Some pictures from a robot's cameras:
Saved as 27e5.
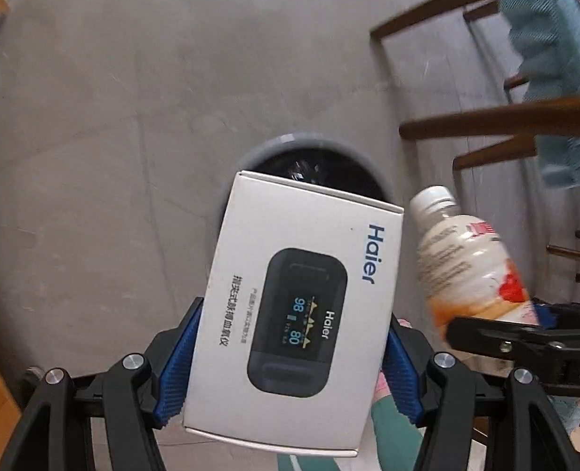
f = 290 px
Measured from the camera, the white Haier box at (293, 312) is 3.4 inches away.
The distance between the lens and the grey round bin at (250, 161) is 11.8 inches.
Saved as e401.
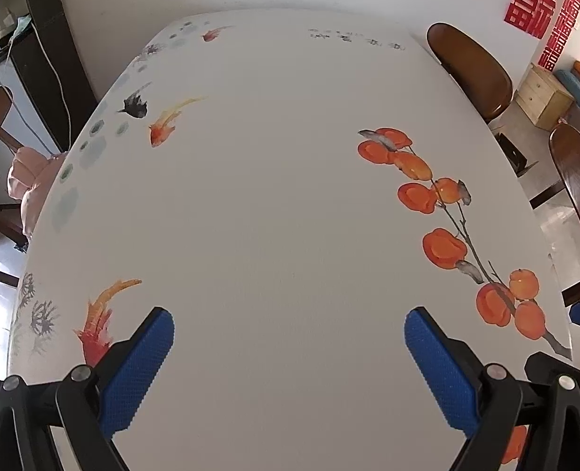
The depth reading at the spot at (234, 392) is 9.1 inches.
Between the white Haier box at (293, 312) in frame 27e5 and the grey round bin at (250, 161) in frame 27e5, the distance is 9.5 inches.
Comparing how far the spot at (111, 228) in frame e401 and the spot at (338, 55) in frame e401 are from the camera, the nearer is the spot at (111, 228) in frame e401.
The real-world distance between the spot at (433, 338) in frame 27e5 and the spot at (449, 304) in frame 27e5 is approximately 25.0 inches.
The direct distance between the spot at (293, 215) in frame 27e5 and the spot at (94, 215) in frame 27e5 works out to 21.0 inches.
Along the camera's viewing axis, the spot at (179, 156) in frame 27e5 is 19.5 inches out.
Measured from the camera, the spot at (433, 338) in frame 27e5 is 26.4 inches away.
